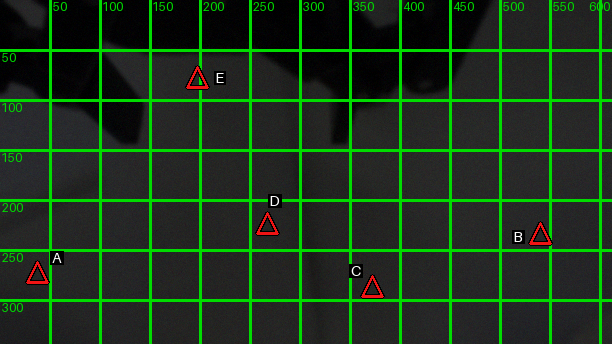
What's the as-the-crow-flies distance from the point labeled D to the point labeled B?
Approximately 5.4 inches.

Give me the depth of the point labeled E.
Maybe 9.4 inches.

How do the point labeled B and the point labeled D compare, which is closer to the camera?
The point labeled B sits closer.

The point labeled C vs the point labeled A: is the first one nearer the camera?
Yes.

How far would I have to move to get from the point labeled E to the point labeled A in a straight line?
About 6.9 inches apart.

